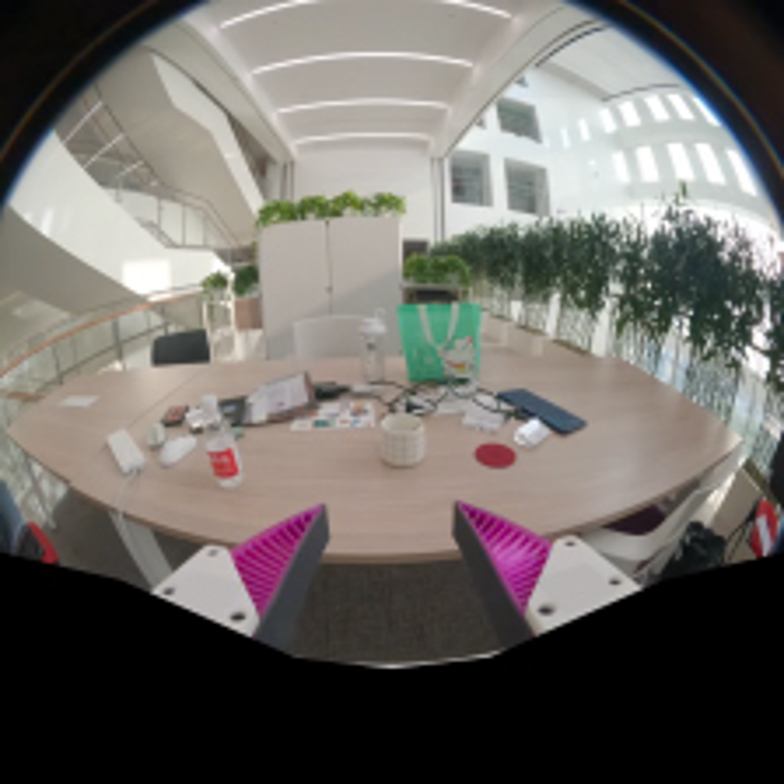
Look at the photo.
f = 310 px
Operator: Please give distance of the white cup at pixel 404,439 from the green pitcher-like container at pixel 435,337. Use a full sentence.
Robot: A straight line from the white cup at pixel 404,439 to the green pitcher-like container at pixel 435,337 would be 0.449 meters long.
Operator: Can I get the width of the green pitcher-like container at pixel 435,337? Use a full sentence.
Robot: Width-wise, the green pitcher-like container at pixel 435,337 comes in at 0.225 meters.
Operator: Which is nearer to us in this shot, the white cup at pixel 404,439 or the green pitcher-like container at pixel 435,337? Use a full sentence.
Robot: When the white cup at pixel 404,439 and the green pitcher-like container at pixel 435,337 are compared by distance to the camera, the closer is the white cup.
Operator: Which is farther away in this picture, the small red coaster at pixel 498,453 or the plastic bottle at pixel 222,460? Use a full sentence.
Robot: Between the plastic bottle at pixel 222,460 and the small red coaster at pixel 498,453, the one that lies farther from the camera is the small red coaster.
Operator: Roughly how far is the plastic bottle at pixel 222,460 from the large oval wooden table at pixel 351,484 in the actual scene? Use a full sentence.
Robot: The large oval wooden table at pixel 351,484 lies at a distance from the plastic bottle at pixel 222,460 of about 0.239 meters.
